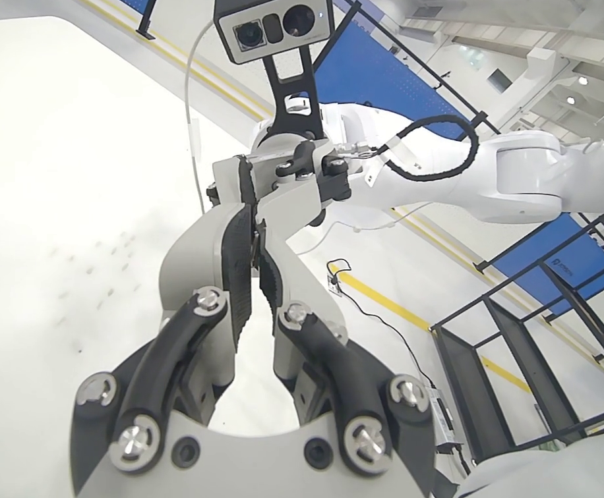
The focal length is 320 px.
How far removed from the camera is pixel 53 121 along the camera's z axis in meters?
0.304

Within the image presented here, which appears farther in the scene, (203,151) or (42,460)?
(203,151)

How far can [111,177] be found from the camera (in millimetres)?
315

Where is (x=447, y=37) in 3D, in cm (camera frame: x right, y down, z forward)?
(287.1, -416.5, 628.0)

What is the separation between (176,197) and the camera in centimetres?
37.2

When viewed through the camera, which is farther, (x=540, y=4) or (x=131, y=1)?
(x=540, y=4)

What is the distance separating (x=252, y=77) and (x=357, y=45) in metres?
0.961

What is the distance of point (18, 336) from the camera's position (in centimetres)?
17.5

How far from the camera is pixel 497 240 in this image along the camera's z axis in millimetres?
4626

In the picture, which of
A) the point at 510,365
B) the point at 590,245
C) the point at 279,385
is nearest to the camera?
the point at 279,385

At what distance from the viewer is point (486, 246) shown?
4.673m

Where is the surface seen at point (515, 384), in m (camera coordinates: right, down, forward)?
(1.780, 1.133, 2.838)

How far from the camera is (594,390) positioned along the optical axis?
15.379ft

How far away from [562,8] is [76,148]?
277.05 inches

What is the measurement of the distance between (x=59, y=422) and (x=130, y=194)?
0.750ft

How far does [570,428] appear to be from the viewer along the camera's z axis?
4.789 ft

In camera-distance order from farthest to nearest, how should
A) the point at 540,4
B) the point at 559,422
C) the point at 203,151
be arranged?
the point at 540,4 → the point at 559,422 → the point at 203,151

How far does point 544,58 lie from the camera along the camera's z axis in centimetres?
470.3

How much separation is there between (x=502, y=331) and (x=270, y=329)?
2.088 m

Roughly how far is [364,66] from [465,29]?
15.697ft

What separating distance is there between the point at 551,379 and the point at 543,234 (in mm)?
3233

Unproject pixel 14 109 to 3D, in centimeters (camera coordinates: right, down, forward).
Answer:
(-30.1, -14.7, 27.6)
